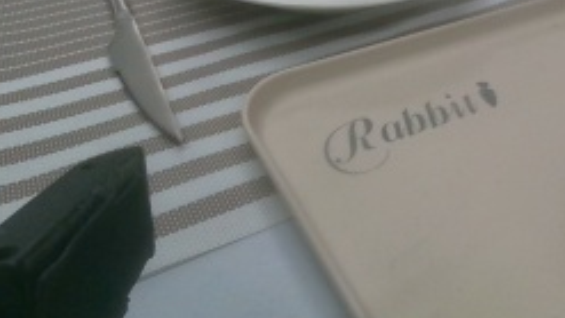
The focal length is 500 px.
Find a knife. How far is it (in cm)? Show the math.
Pixel: (133, 58)
Endpoints: (110, 57), (146, 42)
Size in the image = √((146 - 110)² + (57 - 42)²) = 39 px
Physical size ≈ 2.1 cm
Depth = focal length · physical size / size in the image = 500 · 2.1 / 39 = 26.9 cm
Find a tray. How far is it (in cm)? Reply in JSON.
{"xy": [543, 161], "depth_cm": 22.0}
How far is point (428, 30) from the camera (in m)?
0.27
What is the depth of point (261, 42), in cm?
28.8
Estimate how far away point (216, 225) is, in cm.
19.3
